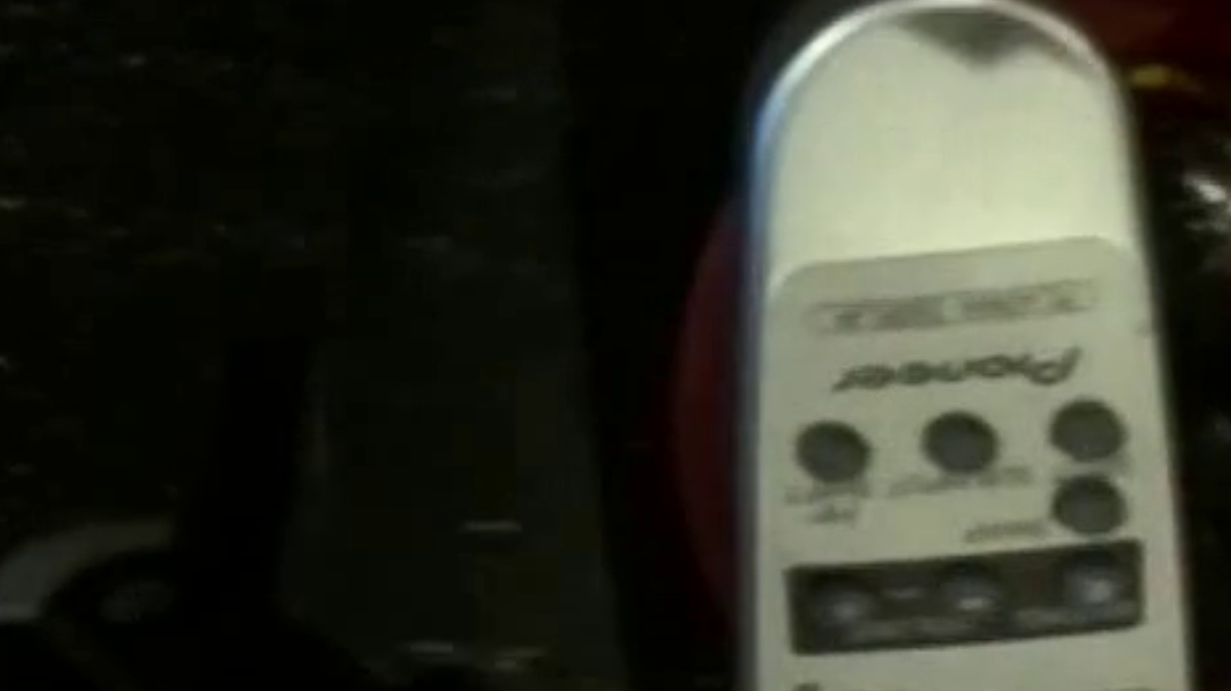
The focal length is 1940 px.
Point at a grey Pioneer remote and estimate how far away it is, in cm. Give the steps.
Position in the image: (951, 475)
Opposite edges: (739, 408), (1164, 382)
Apparent size = √((1164 − 739)² + (408 − 382)²) = 426 px
True size ≈ 4.0 cm
Distance from the camera = focal length × true size ÷ apparent size = 1940 × 4.0 ÷ 426 = 18.2 cm
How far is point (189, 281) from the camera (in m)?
0.261
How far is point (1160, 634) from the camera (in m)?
0.193
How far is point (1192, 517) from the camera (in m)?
0.207
